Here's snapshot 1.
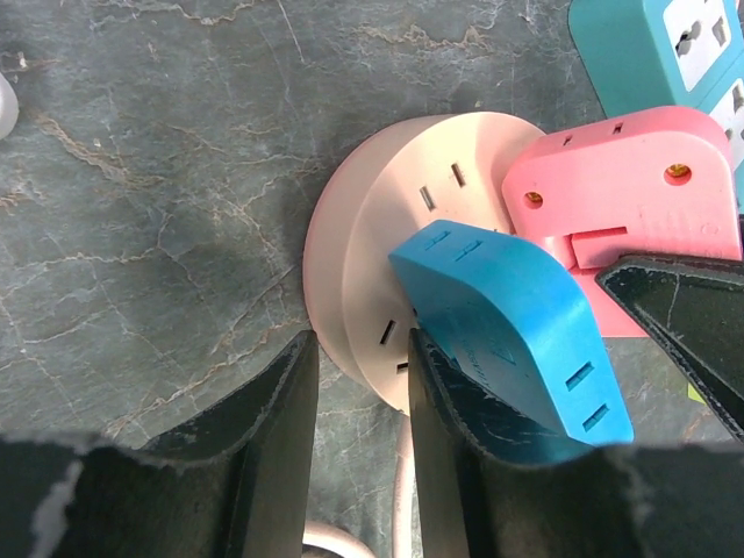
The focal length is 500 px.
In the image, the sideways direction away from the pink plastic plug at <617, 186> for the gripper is left.
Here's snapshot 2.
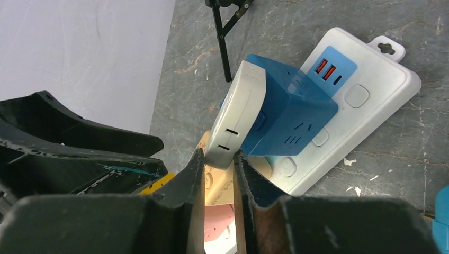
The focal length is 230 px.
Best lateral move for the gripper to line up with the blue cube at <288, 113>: right.
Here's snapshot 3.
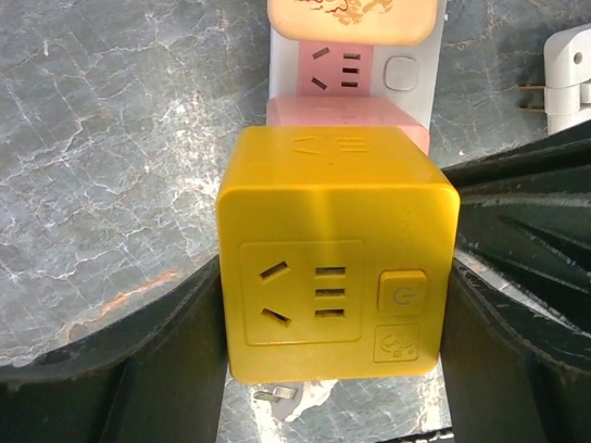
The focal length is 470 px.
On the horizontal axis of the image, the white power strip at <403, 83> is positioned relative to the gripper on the right.
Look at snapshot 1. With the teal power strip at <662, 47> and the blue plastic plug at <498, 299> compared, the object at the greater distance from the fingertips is the teal power strip.
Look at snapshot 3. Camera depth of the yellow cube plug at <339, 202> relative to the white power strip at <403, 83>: closer.
